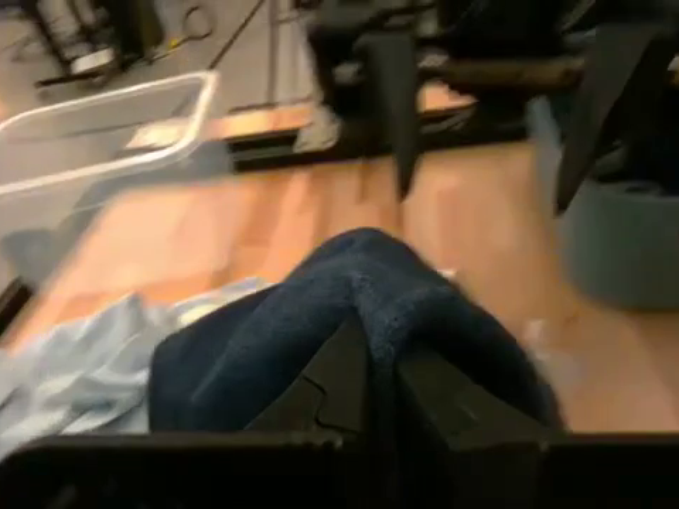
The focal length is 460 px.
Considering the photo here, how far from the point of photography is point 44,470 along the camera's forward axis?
3.5 cm

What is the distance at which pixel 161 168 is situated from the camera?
43.6 cm

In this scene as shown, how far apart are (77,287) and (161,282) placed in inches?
4.06

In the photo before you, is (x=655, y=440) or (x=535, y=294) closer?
(x=655, y=440)

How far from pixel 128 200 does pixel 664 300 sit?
483 millimetres

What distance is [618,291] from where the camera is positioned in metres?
0.372

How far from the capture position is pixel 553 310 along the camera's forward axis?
409 millimetres

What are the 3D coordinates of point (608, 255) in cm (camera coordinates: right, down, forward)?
(20.5, 0.1, 35.2)

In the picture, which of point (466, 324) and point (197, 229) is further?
point (197, 229)

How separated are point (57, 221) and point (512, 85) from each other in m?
0.447

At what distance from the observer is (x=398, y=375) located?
3.17 inches

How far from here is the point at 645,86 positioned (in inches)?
6.66

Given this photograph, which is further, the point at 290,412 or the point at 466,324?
the point at 466,324

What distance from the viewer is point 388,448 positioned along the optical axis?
84 millimetres

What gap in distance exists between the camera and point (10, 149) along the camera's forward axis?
0.524 meters

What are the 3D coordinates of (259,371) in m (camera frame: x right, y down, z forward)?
(-0.019, 0.028, 0.110)

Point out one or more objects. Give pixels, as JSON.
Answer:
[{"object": "dark garment", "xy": [360, 289]}]
